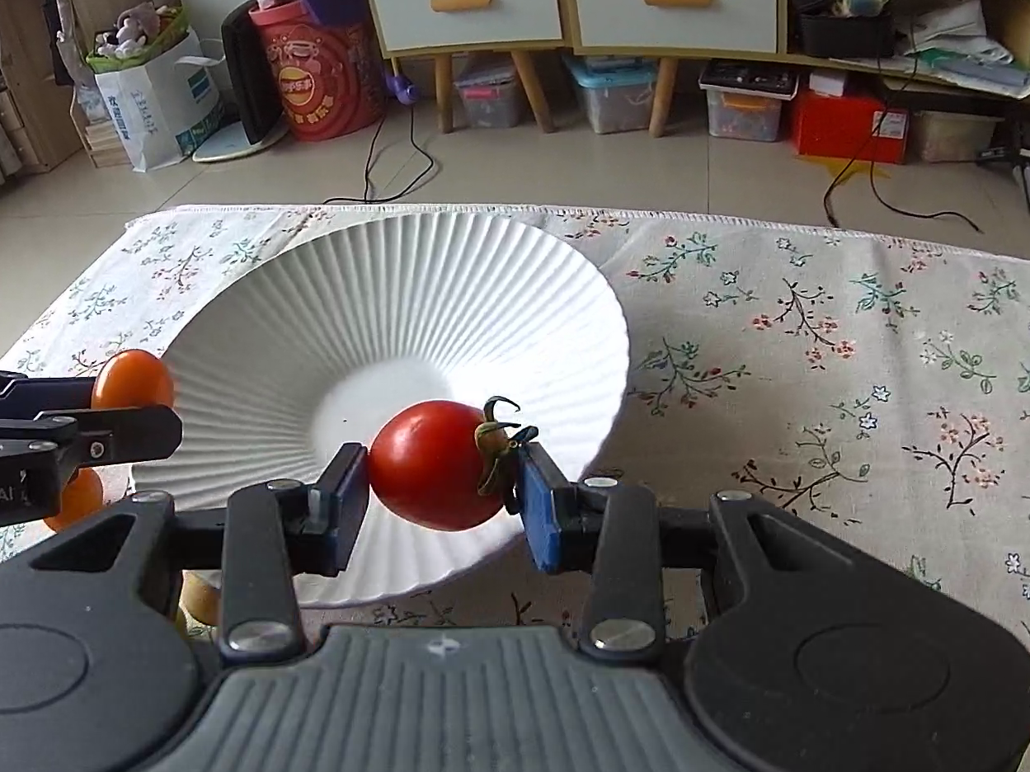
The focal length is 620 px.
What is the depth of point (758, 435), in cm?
22.4
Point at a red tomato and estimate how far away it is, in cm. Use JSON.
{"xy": [425, 463], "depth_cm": 13.6}
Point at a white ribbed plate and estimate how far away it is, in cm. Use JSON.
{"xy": [373, 317], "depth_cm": 29.9}
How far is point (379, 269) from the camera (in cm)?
31.0
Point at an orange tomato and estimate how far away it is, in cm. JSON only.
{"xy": [136, 378], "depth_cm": 19.0}
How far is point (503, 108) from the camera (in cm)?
119.6
